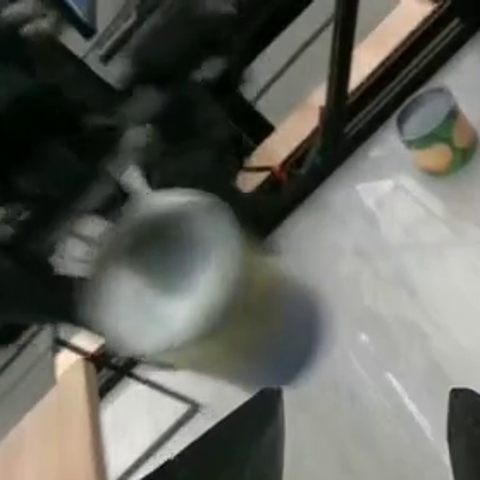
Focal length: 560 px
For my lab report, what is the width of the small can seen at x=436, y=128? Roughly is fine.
6 cm
